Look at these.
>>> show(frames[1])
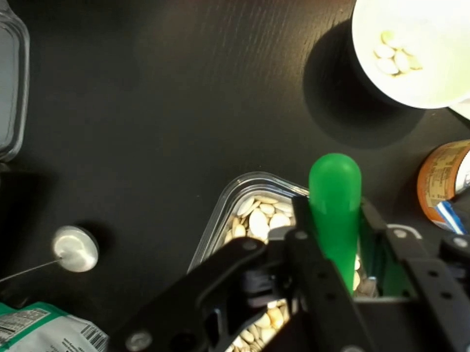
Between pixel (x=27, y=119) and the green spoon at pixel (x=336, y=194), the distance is 28.5 centimeters.
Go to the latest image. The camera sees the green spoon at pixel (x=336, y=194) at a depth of 14.3 centimeters.
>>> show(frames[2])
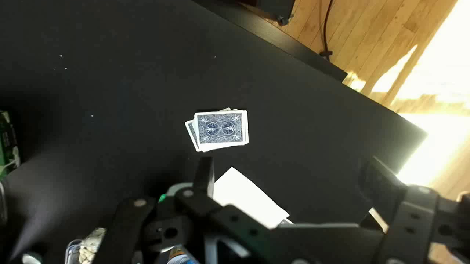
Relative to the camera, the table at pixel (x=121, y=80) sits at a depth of 46.6 centimeters.
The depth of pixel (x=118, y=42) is 44.3 centimeters.
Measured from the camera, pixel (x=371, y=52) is 130.8 centimeters away.
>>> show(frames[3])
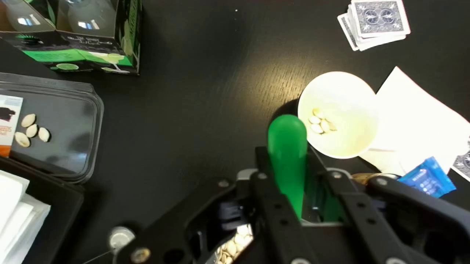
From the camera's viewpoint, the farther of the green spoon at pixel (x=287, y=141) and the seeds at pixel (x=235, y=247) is the seeds.
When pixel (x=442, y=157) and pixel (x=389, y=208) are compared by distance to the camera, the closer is pixel (x=389, y=208).
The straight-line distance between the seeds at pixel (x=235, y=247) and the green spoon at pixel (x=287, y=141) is 23.5 centimeters.
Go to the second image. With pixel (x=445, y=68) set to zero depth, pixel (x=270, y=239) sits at -125.8 centimeters.
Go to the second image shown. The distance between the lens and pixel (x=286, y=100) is 48.6 centimeters.
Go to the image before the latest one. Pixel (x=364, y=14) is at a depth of 125.2 centimeters.
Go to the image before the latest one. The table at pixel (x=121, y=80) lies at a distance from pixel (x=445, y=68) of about 153.0 centimeters.
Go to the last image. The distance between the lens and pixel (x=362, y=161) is 41.0 centimeters.
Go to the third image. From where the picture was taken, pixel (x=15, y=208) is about 26.4 centimeters away.
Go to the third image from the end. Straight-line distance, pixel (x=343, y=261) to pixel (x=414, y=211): 20.3 centimeters.
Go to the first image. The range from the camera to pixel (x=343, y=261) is 15.1 centimeters.
